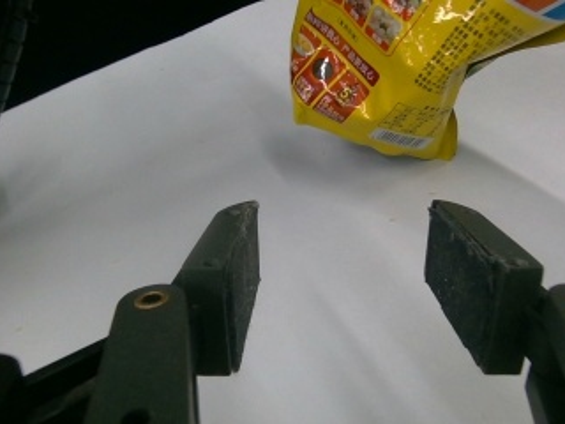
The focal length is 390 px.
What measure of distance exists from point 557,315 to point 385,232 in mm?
140

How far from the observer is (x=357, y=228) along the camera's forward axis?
20.5cm

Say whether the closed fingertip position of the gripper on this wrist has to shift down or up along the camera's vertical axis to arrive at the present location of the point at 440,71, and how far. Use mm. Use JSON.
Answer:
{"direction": "up", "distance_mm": 70}

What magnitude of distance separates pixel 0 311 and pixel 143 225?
8.7cm

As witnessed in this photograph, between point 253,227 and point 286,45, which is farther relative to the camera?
point 286,45

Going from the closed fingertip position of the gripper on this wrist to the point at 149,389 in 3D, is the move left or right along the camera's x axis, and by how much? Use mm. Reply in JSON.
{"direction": "left", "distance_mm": 35}

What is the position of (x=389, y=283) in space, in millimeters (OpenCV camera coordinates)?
(51, 34, 180)

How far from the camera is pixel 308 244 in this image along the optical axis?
0.206 metres

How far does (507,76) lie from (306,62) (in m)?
0.157

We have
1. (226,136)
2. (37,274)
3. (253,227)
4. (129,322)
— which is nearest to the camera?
(129,322)

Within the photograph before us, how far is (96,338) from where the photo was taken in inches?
7.81

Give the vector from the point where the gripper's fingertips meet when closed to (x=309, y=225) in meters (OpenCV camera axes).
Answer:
(-0.002, 0.001, 0.102)

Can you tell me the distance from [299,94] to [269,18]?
0.235 m

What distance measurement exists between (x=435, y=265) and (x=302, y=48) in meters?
0.150

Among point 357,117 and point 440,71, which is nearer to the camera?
point 440,71

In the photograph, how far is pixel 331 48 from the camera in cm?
19.3

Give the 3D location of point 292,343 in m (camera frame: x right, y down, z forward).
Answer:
(0.005, 0.059, 0.173)

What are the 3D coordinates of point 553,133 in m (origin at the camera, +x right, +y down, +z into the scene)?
(0.162, -0.047, 0.216)

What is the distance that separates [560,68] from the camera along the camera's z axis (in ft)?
0.826

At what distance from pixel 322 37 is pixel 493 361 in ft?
0.563

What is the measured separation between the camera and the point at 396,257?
0.188 metres

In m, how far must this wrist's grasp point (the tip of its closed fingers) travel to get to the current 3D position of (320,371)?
0.080

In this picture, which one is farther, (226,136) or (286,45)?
(286,45)

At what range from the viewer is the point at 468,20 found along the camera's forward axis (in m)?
0.152

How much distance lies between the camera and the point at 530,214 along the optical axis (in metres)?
0.185

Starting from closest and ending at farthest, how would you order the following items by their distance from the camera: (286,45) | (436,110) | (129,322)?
1. (129,322)
2. (436,110)
3. (286,45)

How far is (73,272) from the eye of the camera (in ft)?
0.755
